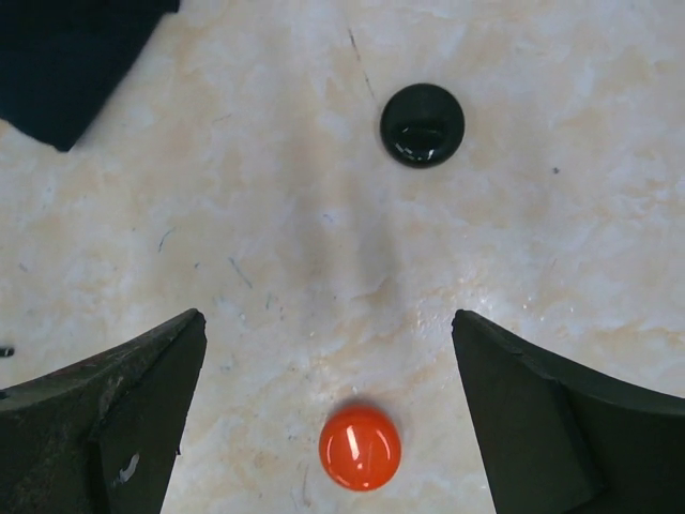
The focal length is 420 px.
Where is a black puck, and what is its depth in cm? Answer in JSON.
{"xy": [423, 125], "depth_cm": 23.9}
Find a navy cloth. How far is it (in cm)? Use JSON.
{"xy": [65, 54], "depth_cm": 24.8}
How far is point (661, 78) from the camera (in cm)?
24.4
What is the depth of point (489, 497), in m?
0.254
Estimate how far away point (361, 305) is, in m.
0.261
